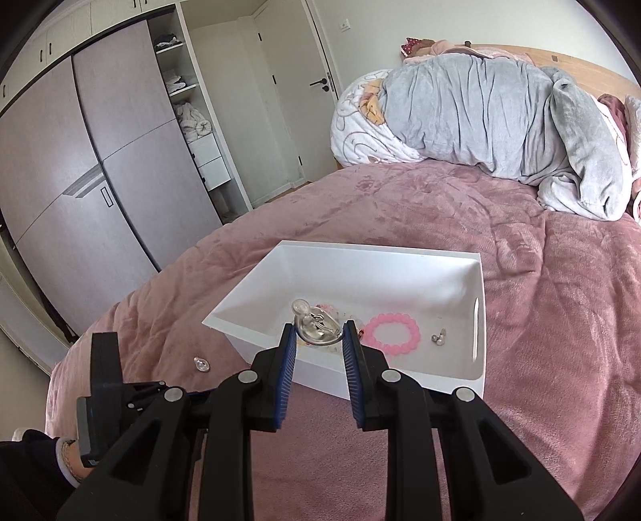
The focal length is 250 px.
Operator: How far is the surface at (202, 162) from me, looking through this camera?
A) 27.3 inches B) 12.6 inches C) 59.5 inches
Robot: C
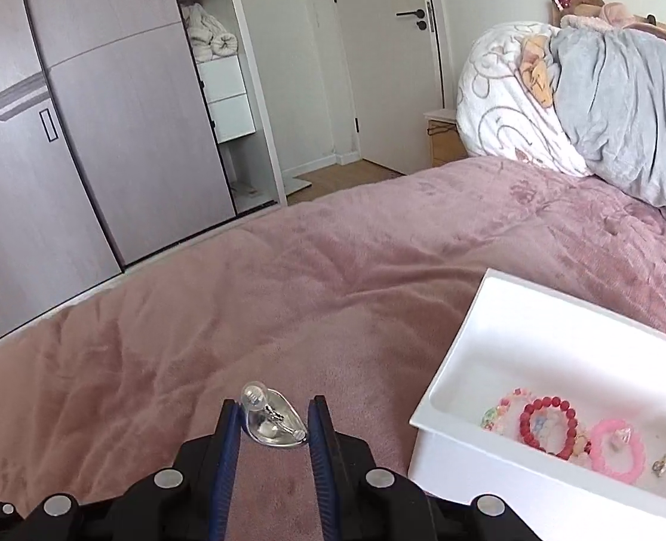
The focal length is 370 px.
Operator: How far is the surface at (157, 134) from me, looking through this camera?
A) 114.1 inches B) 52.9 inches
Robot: B
